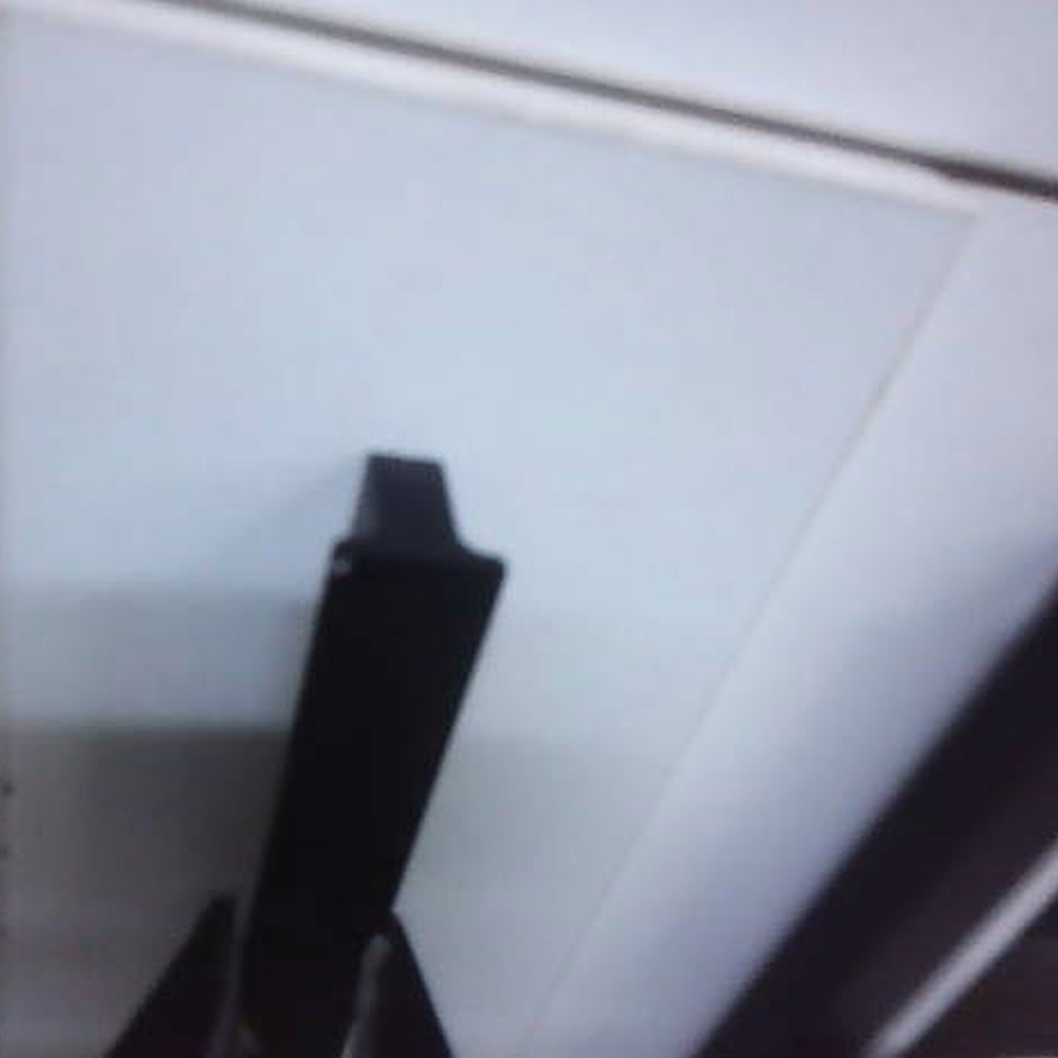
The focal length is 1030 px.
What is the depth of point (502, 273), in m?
0.082
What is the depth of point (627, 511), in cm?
9.4
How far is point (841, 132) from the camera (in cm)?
7.8
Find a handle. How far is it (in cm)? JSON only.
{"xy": [382, 754], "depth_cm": 8.4}
